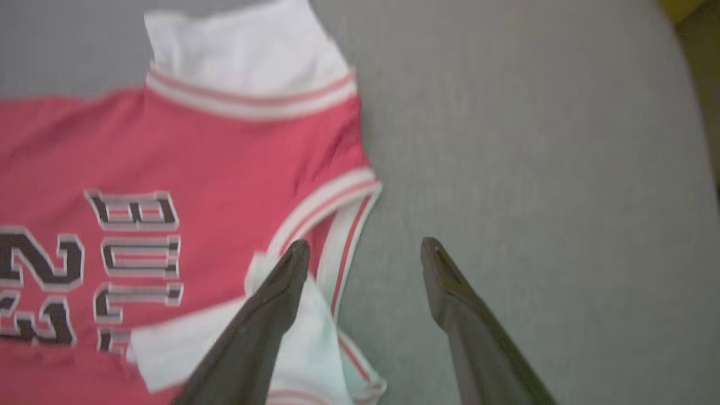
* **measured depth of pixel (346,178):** 19.0 centimeters
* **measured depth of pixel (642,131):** 22.1 centimeters
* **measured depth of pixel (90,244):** 18.8 centimeters
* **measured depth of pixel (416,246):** 19.7 centimeters
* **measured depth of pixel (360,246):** 19.7 centimeters
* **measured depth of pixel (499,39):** 23.1 centimeters
